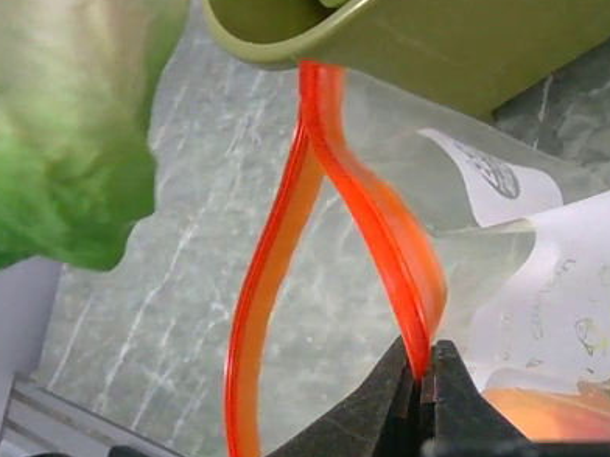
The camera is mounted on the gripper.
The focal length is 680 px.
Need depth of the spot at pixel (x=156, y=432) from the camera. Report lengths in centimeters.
59.7 cm

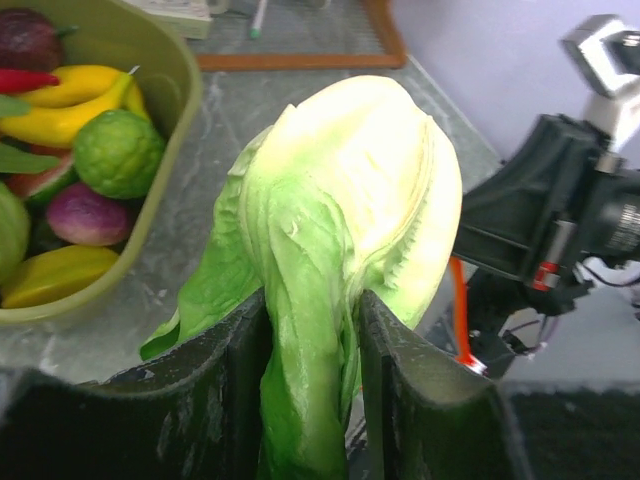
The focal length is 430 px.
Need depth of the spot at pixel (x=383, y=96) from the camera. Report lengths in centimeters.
15.4 cm

